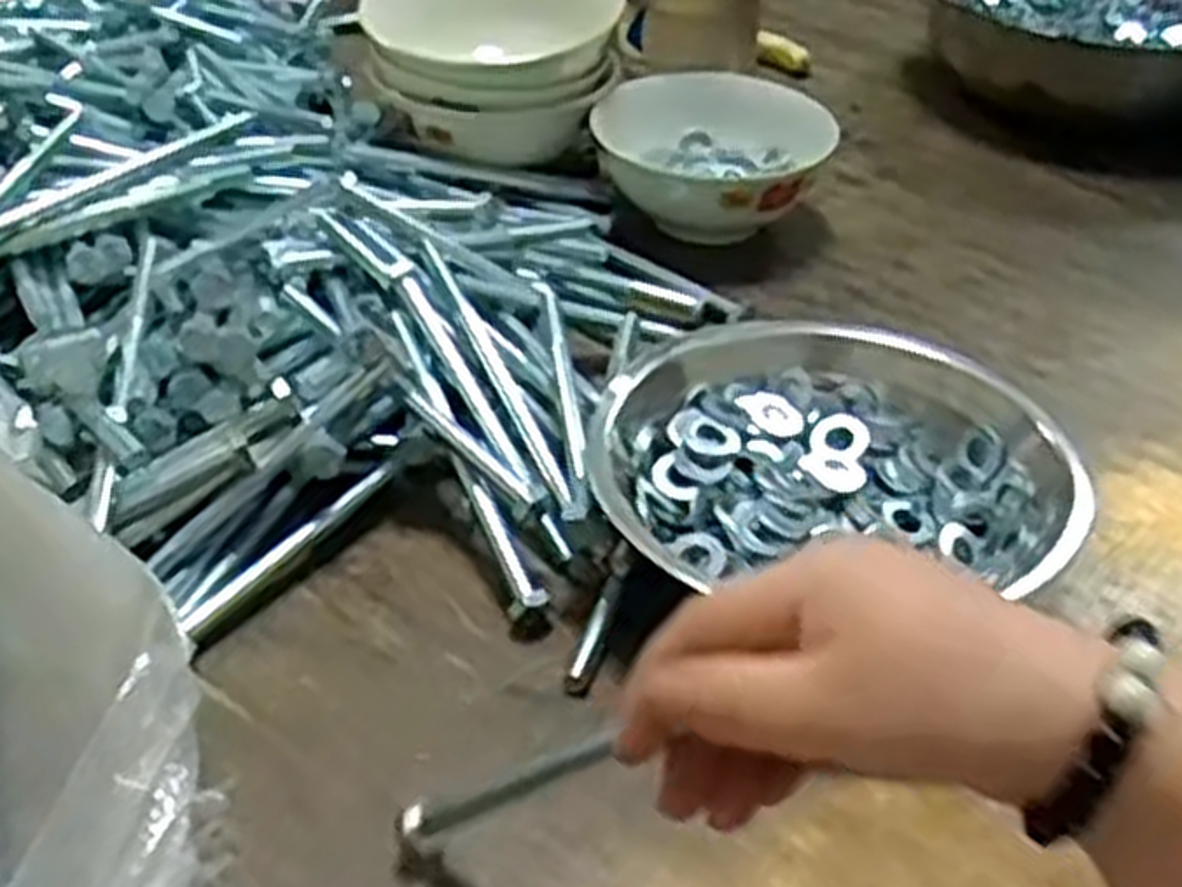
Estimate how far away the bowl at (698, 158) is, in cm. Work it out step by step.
Edges: (588, 126), (840, 127)
Actual size ~ 13.8 cm
Size in the image = sqrt((840 - 588)**2 + (127 - 126)**2) = 252 px
Focal length ~ 1380 px
Depth = focal length * actual size / size in the image = 1380 * 13.8 / 252 = 75.6 cm
